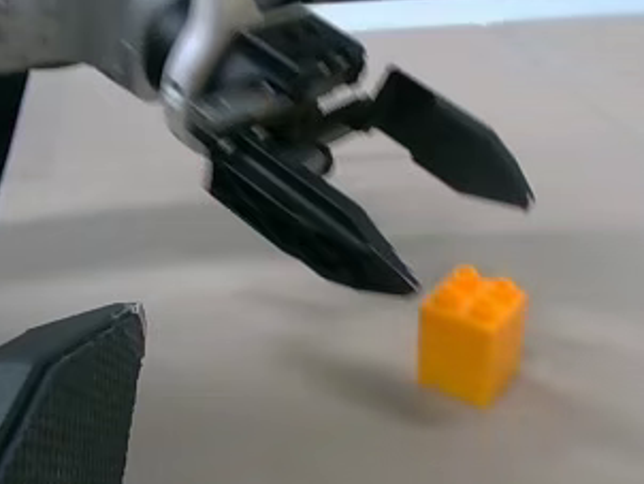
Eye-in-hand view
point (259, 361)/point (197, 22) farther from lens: Point (259, 361)
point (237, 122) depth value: 0.271 m
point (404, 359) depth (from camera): 0.334 m
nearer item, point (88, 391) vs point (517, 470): Point (88, 391)
